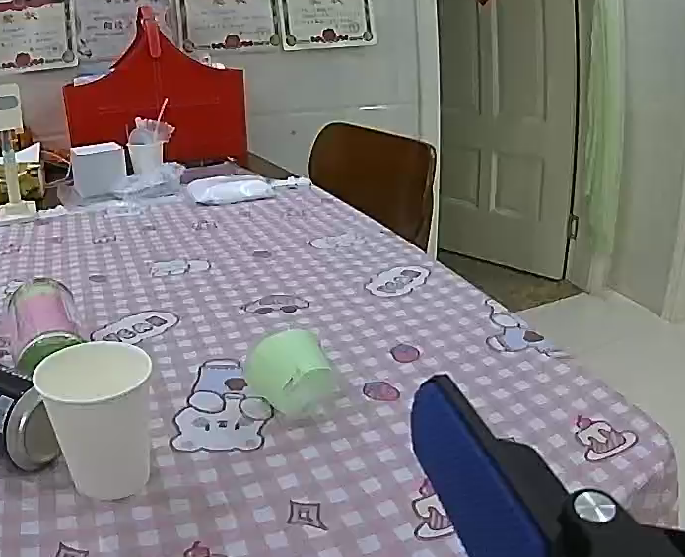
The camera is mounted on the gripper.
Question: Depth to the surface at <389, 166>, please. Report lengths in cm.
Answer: 111.2 cm.

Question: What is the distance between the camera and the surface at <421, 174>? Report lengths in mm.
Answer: 1036 mm.

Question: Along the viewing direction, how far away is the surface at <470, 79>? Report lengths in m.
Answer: 2.533 m.

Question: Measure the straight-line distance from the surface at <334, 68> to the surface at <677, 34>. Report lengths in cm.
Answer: 133.1 cm.

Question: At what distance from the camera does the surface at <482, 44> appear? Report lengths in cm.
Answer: 244.2 cm.

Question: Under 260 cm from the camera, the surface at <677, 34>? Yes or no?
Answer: Yes.

